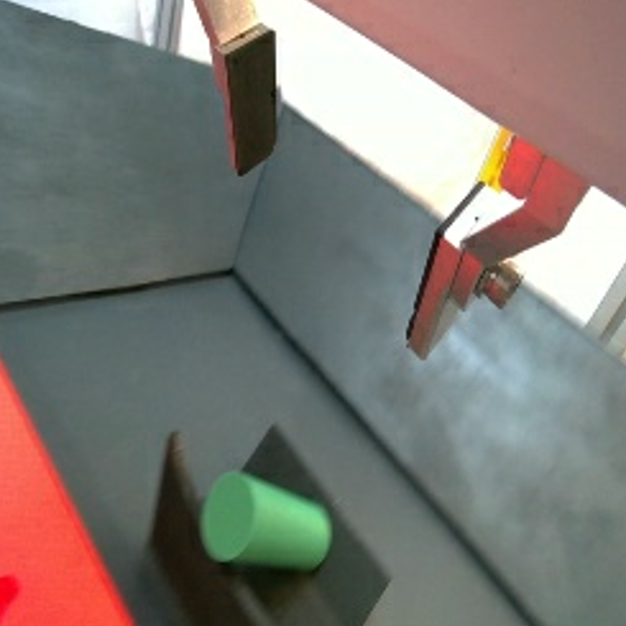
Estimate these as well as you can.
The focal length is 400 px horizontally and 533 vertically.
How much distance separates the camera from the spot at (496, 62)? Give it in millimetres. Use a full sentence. The spot at (496, 62) lies at roughly 68mm from the camera.
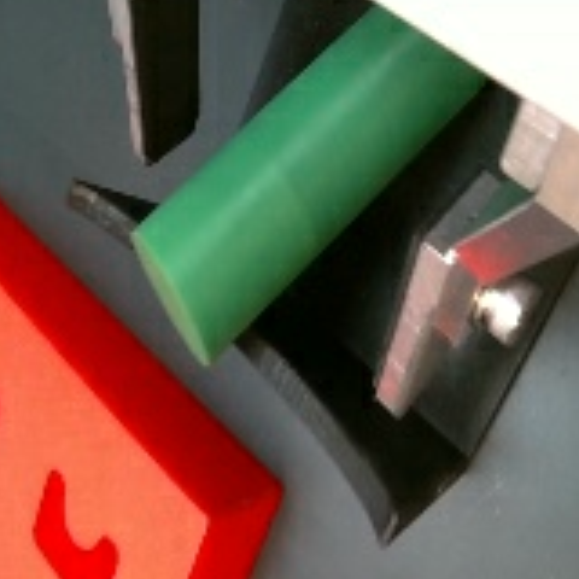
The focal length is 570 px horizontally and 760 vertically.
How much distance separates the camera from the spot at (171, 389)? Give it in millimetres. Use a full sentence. The spot at (171, 389) lies at roughly 229mm from the camera.
